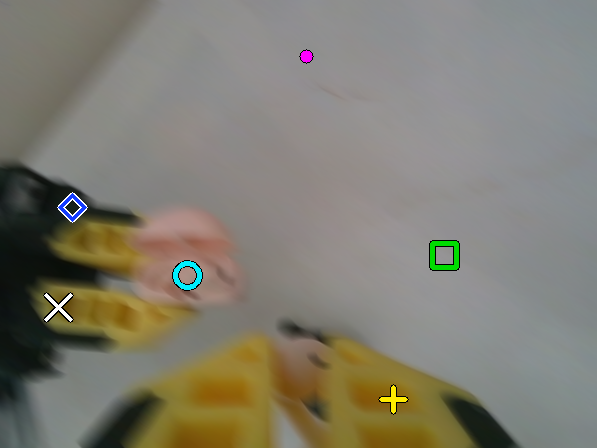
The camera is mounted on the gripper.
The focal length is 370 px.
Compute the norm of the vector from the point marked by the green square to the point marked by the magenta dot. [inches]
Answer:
9.5in
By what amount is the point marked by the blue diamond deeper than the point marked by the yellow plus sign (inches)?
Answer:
3.9in
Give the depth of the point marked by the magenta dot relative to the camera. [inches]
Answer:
14.2in
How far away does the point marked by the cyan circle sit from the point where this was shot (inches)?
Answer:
6.2in
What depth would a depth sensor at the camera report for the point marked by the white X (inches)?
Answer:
6.2in
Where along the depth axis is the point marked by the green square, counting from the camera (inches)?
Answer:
9.0in
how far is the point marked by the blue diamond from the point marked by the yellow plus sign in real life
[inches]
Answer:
6.4in
